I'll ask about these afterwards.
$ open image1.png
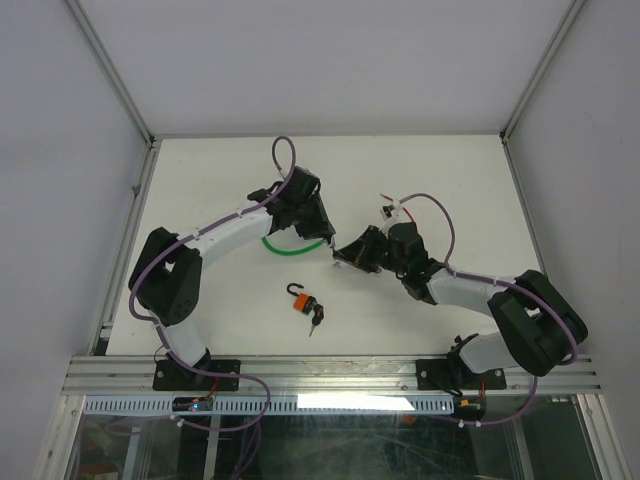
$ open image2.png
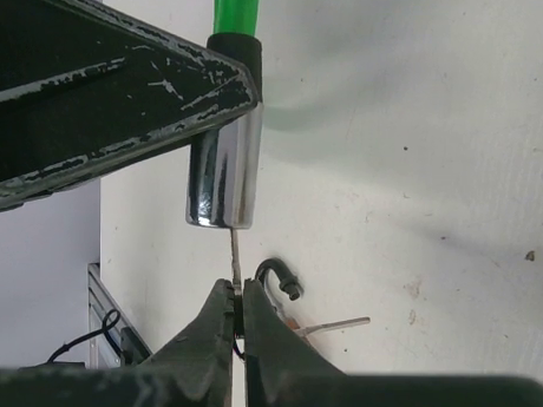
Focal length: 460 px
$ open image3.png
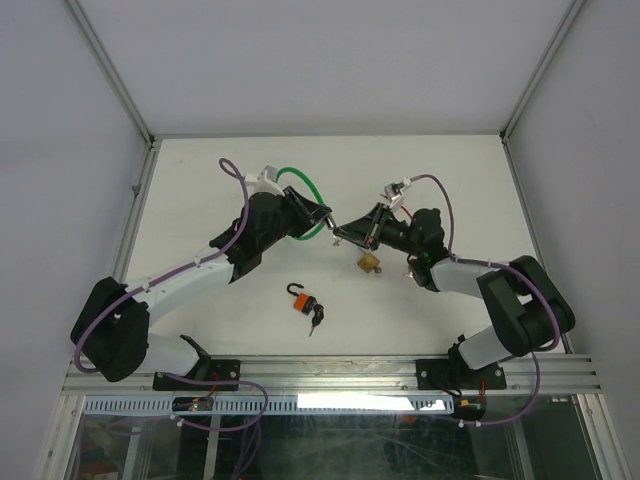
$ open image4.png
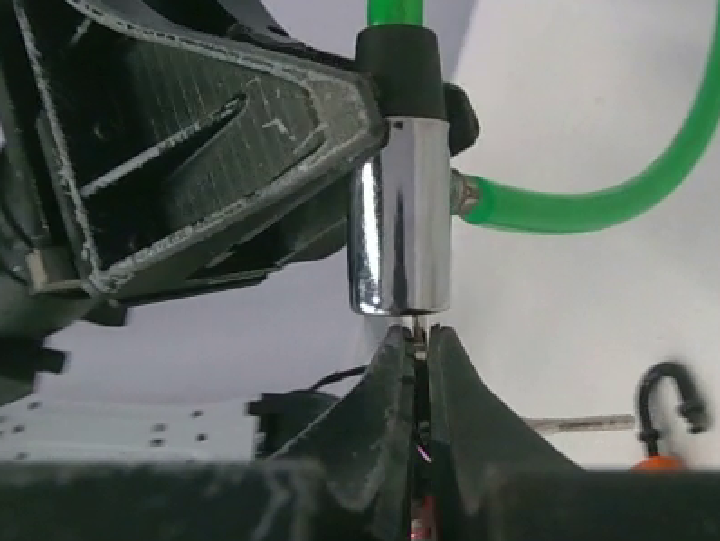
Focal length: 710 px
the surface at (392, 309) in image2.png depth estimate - 22 cm
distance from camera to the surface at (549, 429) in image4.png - 40 cm
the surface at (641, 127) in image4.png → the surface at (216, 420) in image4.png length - 35 cm
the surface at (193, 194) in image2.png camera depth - 14 cm
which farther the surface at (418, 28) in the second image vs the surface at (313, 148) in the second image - The surface at (313, 148) in the second image
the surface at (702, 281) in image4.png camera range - 29 cm
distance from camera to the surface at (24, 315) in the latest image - 26 cm
